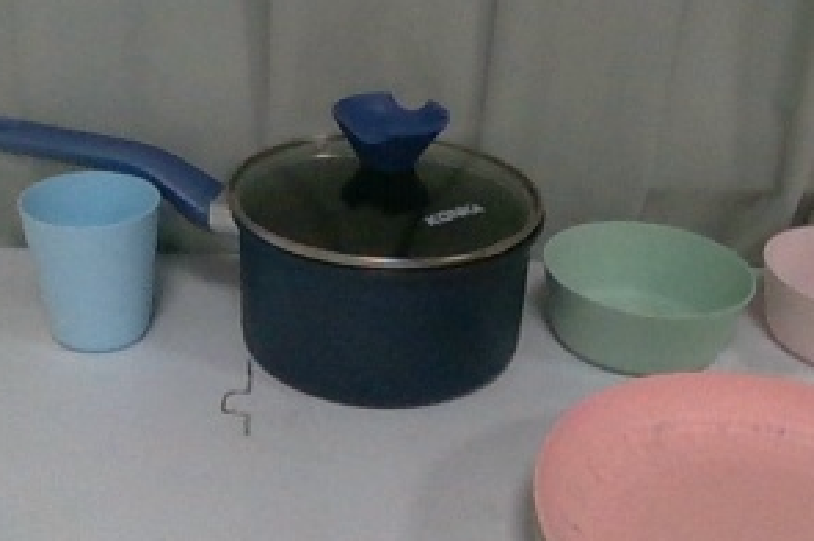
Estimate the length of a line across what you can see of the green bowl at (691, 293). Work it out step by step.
Physical size ≈ 11.3 cm
Edges: (547, 298), (749, 298)
Size in pixels = 749 - 547 = 202 px
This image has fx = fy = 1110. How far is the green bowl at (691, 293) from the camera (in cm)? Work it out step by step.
Depth = focal length · physical size / size in pixels = 1110 · 11.3 / 202 = 62.1 cm
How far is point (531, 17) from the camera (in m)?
0.610
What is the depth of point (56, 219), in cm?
62.6
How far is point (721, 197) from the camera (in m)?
0.693
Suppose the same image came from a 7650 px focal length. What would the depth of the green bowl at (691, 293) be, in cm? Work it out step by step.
Depth = focal length · physical size / size in pixels = 7650 · 11.3 / 202 = 427.9 cm
